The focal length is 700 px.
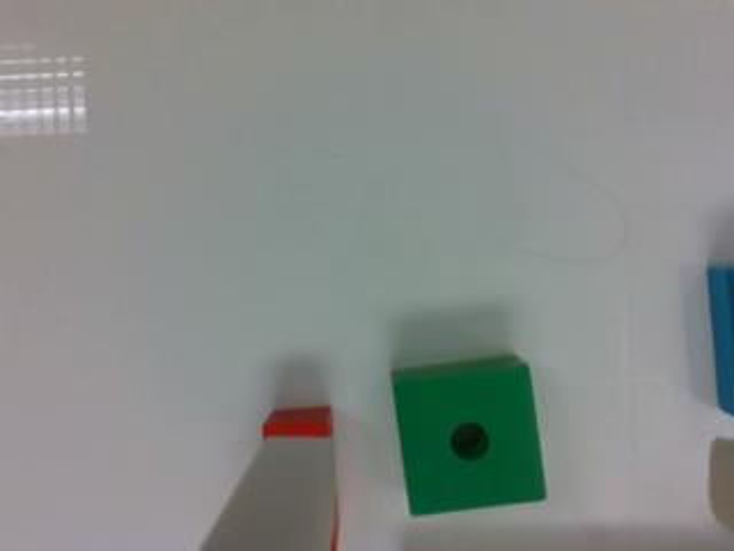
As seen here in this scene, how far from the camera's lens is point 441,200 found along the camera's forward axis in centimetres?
32.8

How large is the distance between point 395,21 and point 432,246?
0.343 feet

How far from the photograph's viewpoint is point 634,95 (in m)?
0.33

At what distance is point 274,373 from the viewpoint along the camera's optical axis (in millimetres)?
332

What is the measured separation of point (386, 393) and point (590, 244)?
11.8cm

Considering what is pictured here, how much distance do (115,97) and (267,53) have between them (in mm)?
72

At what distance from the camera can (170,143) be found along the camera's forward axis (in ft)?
1.07

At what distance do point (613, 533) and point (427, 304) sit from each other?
140mm

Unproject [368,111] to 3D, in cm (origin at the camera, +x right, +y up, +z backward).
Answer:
(0.0, 7.5, -32.7)

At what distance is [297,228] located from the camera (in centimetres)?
32.9

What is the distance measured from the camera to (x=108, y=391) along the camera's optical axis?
33.2 cm

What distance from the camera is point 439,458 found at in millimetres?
307

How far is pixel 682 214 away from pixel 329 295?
6.63 inches

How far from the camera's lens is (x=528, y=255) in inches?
12.98

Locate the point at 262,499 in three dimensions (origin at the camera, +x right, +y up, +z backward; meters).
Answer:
(-0.016, -0.035, -0.109)

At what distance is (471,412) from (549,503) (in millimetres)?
71

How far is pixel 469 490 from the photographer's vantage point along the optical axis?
307 millimetres

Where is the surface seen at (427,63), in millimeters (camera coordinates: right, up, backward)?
(27, 97, -326)
